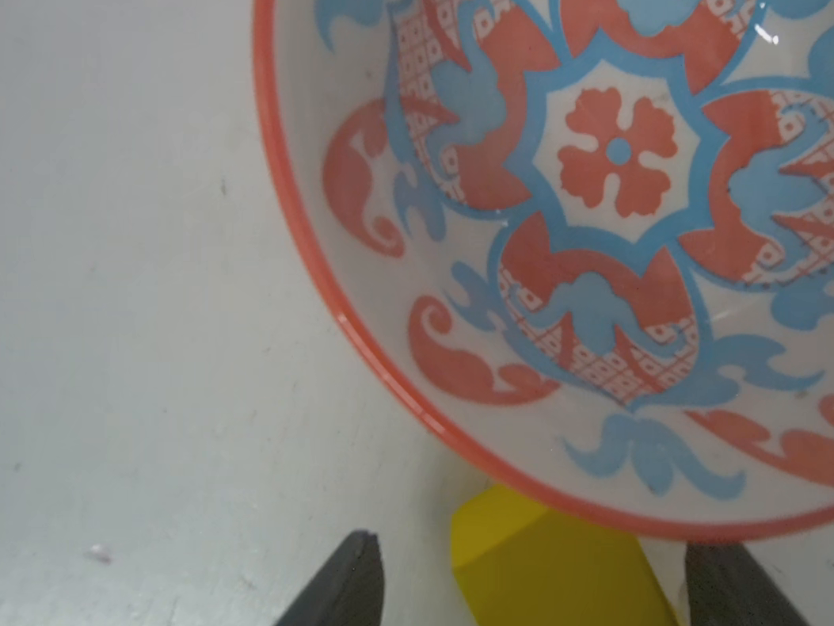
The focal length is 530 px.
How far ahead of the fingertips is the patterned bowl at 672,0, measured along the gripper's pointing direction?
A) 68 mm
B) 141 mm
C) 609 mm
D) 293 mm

A

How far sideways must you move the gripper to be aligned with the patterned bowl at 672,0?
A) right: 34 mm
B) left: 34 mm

A

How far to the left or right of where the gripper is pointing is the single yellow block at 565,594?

Right: 7 mm

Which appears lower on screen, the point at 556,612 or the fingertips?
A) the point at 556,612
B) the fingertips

A

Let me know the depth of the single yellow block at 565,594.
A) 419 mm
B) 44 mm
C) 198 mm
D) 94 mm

D

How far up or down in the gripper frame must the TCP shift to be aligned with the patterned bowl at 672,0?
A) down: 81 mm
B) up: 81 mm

B

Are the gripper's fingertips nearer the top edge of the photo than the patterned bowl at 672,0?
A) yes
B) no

B

